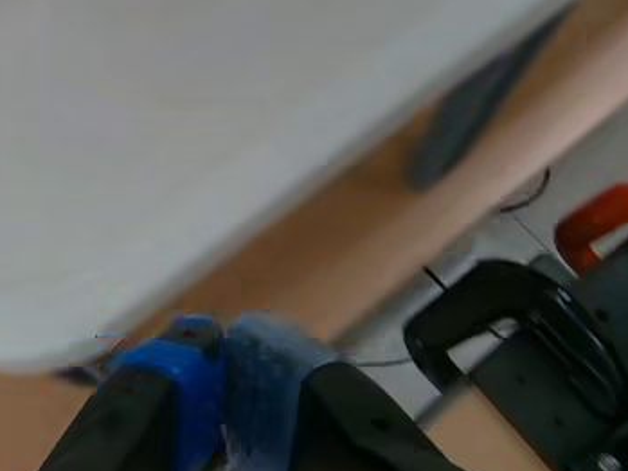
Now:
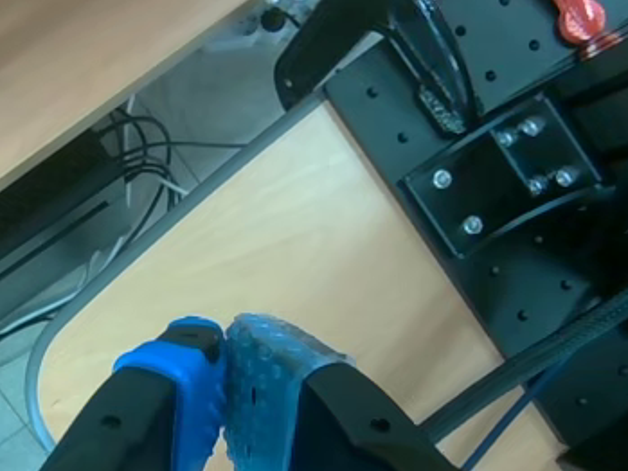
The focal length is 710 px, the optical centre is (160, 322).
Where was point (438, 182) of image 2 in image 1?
[606, 468]
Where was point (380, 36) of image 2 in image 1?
[520, 325]
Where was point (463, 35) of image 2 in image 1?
[605, 319]
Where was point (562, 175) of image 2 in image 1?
out of view
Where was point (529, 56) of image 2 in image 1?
out of view
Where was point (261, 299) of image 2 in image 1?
out of view
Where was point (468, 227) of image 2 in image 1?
out of view
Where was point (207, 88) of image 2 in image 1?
hidden
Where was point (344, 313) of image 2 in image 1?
out of view
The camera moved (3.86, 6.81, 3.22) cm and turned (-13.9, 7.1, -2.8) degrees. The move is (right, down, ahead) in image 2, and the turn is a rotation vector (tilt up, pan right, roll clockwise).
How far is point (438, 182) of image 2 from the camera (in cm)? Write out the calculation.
Match in image 1: (606, 468)
Lens distortion: small
Corrected for the turn = (606, 468) rotated by (13.9, -7.1, 2.8) degrees = (481, 308)
Disparity in y = 308 - 182 = 126 px
Pixels from centre = 308 - 322 = -14 px
Depth = (focal length * move down - pixels from centre * move ahead) / disparity = (710 * 6.81 - (-14) * 3.22) / 126 = (4835.1 - (-45.08)) / 126 = 4880.18 / 126 = 38.7 cm
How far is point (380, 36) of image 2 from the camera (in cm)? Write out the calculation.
Match in image 1: (520, 325)
Lens distortion: small
Corrected for the turn = (520, 325) rotated by (13.9, -7.1, 2.8) degrees = (426, 169)
Disparity in y = 169 - 36 = 133 px
Pixels from centre = 169 - 322 = -153 px
Depth = (focal length * move down - pixels from centre * move ahead) / disparity = (710 * 6.81 - (-153) * 3.22) / 133 = (4835.1 - (-492.66)) / 133 = 5327.76 / 133 = 40.1 cm
